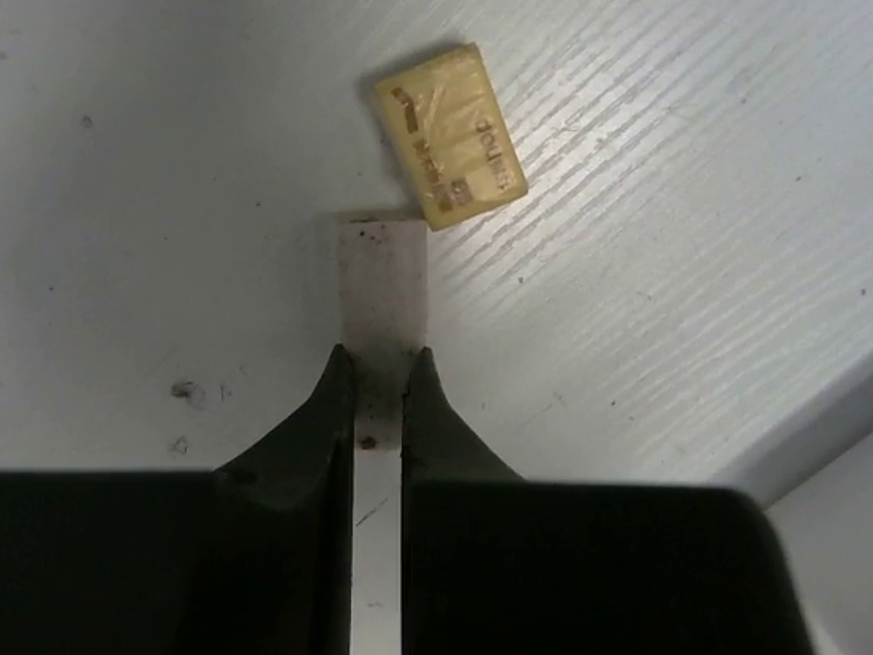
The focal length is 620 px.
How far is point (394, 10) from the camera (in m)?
0.126
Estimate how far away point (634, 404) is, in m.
0.159
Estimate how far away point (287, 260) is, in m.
0.143
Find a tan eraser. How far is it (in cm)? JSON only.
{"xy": [446, 125], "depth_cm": 12.3}
